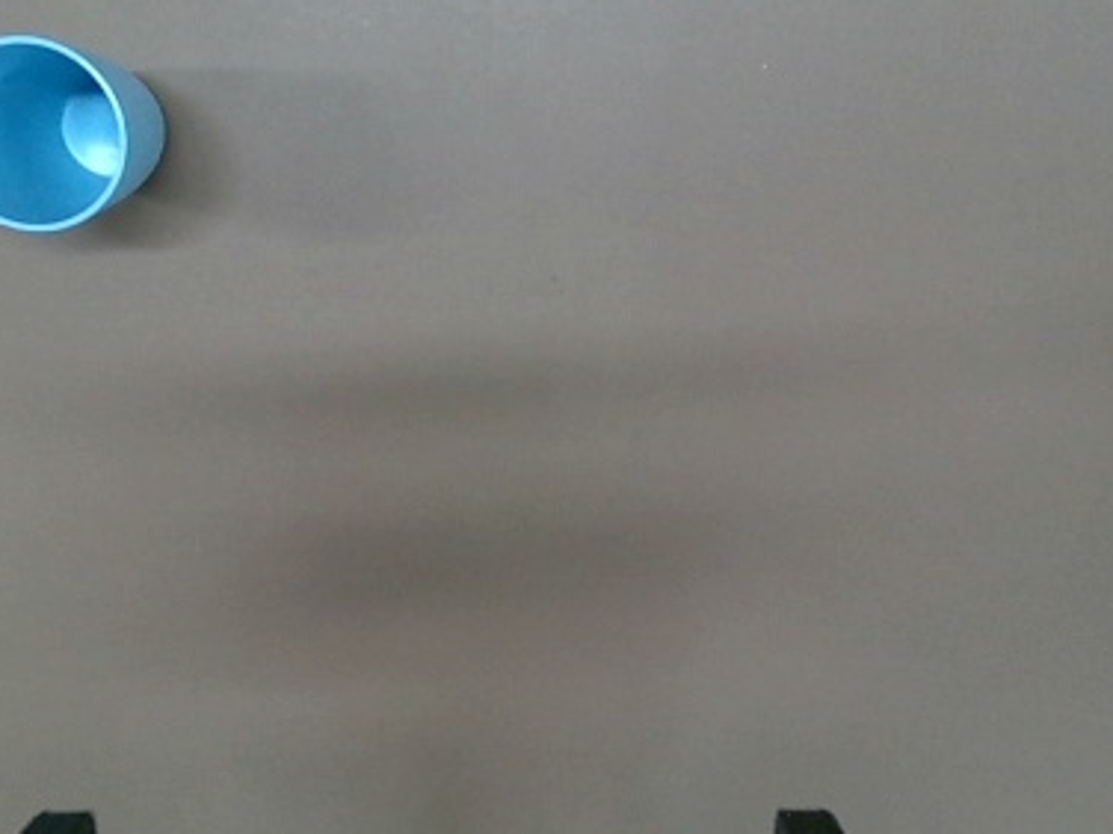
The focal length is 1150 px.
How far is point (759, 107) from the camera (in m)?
0.569
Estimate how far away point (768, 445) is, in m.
0.618
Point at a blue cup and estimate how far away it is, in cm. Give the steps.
Pixel: (45, 131)
Edge pixels: (14, 226), (73, 49)
Apparent size = sqrt((73 - 14)^2 + (226 - 49)^2) = 187 px
Physical size ≈ 8.6 cm
Depth = focal length * physical size / apparent size = 1150 * 8.6 / 187 = 52.9 cm
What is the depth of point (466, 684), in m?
0.654
